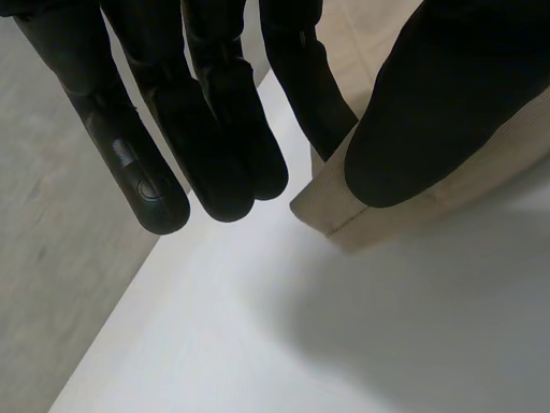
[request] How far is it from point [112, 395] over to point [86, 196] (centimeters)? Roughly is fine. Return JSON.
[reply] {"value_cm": 22}
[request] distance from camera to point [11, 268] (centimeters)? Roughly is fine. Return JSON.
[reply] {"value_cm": 45}
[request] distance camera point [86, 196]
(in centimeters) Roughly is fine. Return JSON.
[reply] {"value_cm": 48}
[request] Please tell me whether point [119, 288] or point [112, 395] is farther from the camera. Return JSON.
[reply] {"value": "point [119, 288]"}
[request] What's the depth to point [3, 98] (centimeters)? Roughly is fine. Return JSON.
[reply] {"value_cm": 44}
